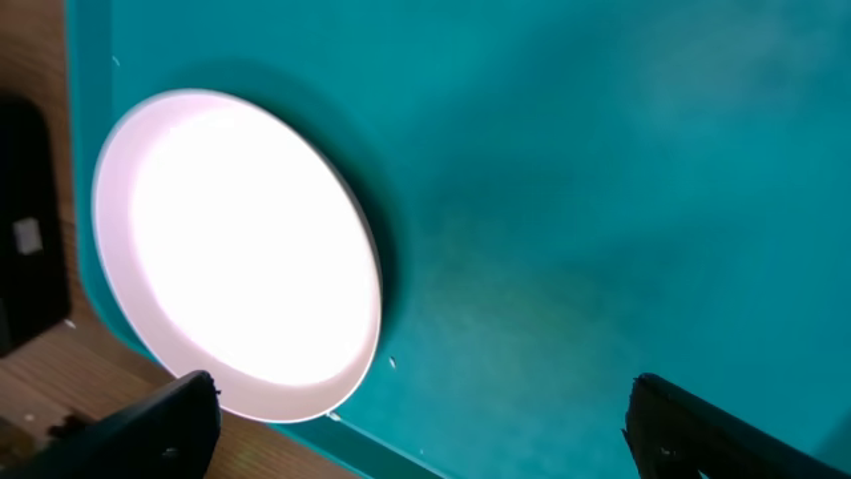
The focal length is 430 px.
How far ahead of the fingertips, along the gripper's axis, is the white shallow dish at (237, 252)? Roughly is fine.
about 150 mm
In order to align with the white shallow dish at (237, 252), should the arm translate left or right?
left
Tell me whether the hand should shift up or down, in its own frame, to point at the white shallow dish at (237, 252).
down
